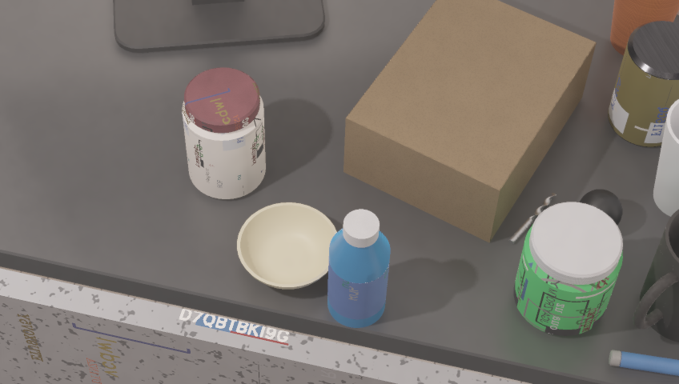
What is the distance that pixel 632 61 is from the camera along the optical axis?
125.8cm

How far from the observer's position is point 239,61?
1386mm

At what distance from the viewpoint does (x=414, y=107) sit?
1.246 m

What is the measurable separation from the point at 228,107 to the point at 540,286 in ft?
1.036

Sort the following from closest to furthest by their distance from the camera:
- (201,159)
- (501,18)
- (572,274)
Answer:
(572,274), (201,159), (501,18)

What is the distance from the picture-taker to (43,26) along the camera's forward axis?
1408mm

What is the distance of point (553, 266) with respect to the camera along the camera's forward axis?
112.9 centimetres

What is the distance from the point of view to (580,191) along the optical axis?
129.8 centimetres

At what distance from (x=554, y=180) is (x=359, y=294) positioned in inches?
10.28

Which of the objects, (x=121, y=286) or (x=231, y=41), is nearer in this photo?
(x=121, y=286)

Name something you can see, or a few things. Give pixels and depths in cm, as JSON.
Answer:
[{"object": "box", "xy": [467, 111], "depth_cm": 124.4}, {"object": "mug", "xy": [662, 286], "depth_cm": 112.8}]

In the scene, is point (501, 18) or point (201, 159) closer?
point (201, 159)

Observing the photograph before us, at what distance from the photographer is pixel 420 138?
1.224 meters

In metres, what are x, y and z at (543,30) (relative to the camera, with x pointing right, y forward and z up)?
(0.198, 1.306, 0.156)

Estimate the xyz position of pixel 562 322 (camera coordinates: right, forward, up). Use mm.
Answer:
(195, 1178, -114)

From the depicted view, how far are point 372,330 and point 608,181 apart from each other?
0.940 ft

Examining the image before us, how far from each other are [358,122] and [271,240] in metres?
0.136

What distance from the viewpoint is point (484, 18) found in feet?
4.310
